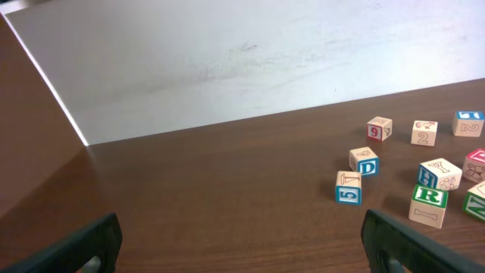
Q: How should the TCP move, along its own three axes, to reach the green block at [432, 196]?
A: right: 20.9 cm, then down: 10.5 cm, then forward: 14.2 cm
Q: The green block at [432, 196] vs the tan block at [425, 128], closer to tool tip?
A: the green block
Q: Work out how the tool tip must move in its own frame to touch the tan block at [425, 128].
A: right: 28.4 cm, then down: 8.3 cm, then forward: 27.7 cm
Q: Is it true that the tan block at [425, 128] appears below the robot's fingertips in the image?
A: no
